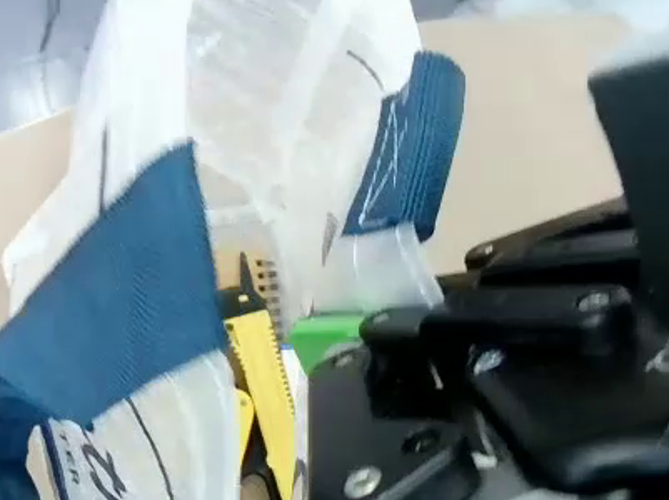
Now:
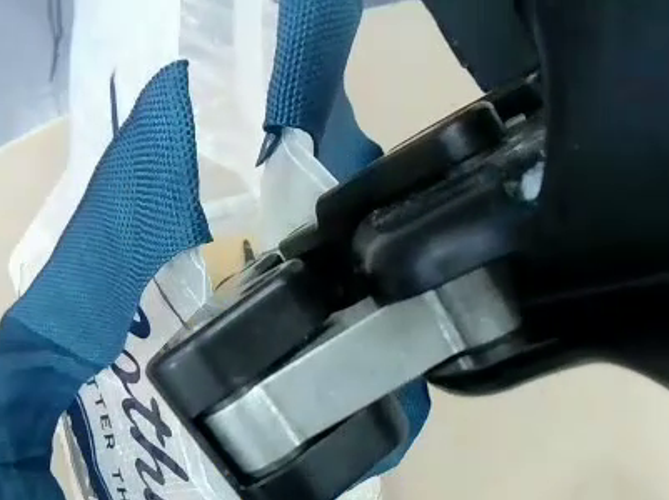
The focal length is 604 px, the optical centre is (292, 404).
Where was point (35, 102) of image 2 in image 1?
[20, 69]
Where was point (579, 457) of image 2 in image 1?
hidden
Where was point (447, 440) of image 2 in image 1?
hidden
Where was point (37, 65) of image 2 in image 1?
[27, 31]
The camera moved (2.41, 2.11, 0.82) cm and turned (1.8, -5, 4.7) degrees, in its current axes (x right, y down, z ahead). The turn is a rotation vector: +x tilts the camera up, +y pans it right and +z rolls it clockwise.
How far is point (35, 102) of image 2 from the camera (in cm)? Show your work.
Match in image 1: (20, 69)
Lens distortion: too large to triangulate
Depth: about 117.9 cm
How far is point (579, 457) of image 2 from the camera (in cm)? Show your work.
Match in image 1: hidden, so can't triangulate
Depth: about 45.4 cm
